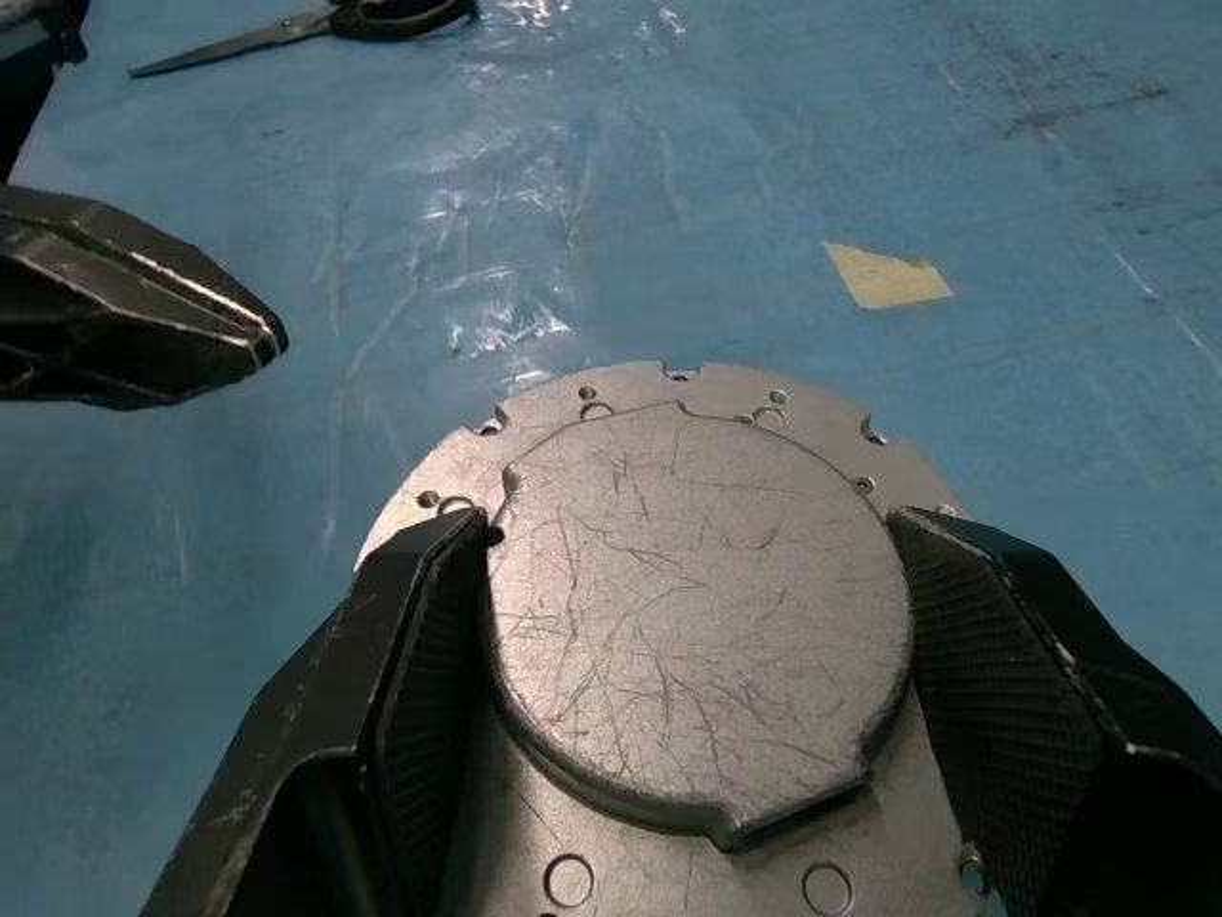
Prompt: Looking at this picture, how long is the tape scrap, in metres? Digits only.
Response: 0.029

Prompt: Tell me the distance from the viewpoint to the tape scrap. Report lengths in metres. Digits only.
Response: 0.200

Prompt: which one closer to camera, the scratched grey lid or the scissors?
Response: scratched grey lid

